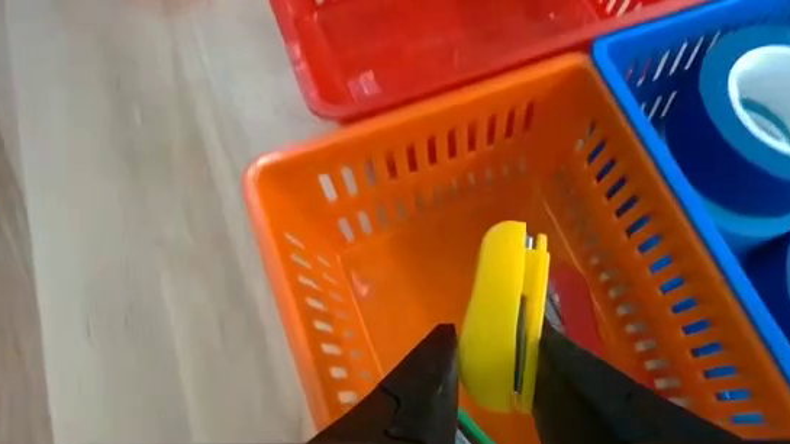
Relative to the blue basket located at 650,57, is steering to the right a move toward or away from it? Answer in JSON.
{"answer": "toward"}
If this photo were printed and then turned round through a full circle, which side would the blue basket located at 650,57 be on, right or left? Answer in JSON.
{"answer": "right"}
